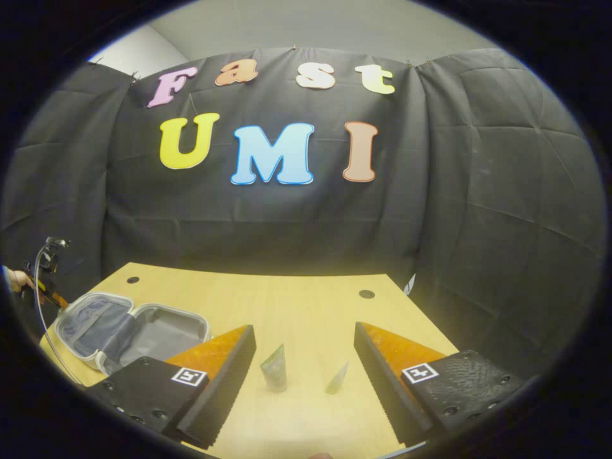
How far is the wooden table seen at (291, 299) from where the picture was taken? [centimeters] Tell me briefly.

The camera is 59 cm from the wooden table seen at (291, 299).

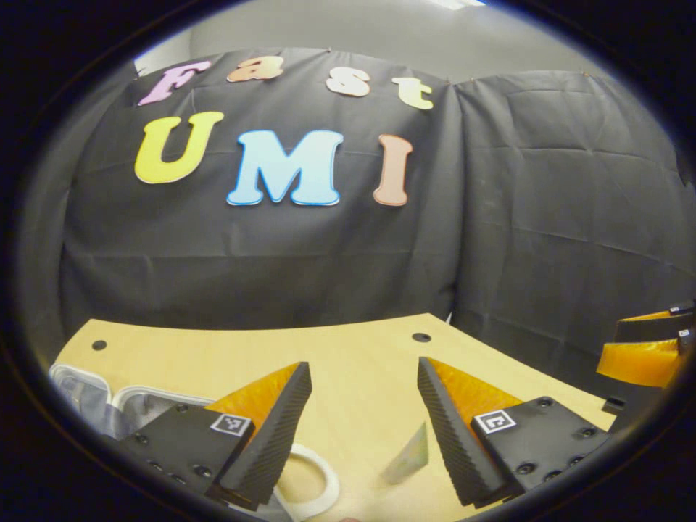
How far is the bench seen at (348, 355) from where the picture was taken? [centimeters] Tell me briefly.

The camera is 53 cm from the bench seen at (348, 355).

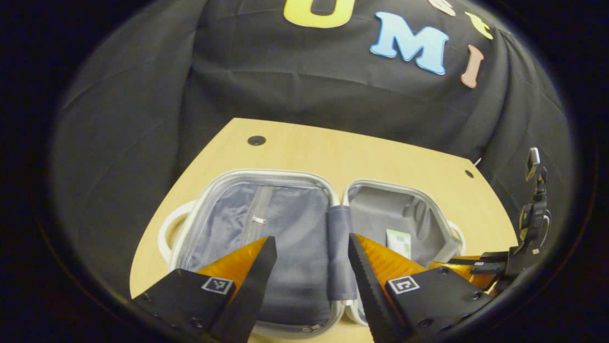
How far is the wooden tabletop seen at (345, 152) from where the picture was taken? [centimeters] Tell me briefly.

The camera is 57 cm from the wooden tabletop seen at (345, 152).

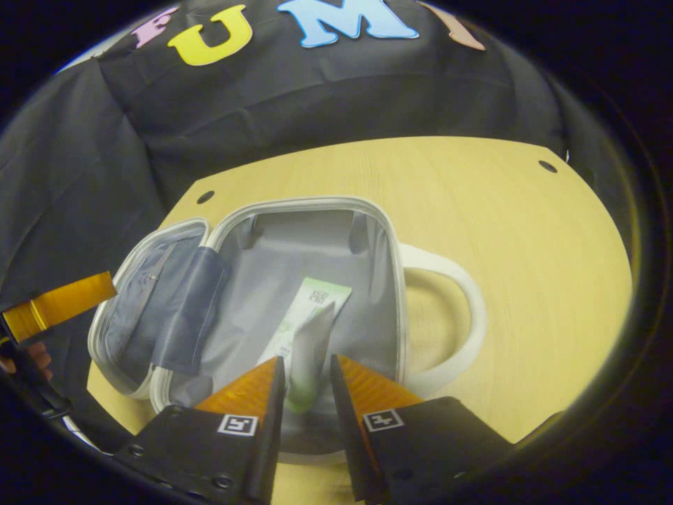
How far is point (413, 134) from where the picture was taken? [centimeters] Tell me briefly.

The camera is 59 cm from point (413, 134).

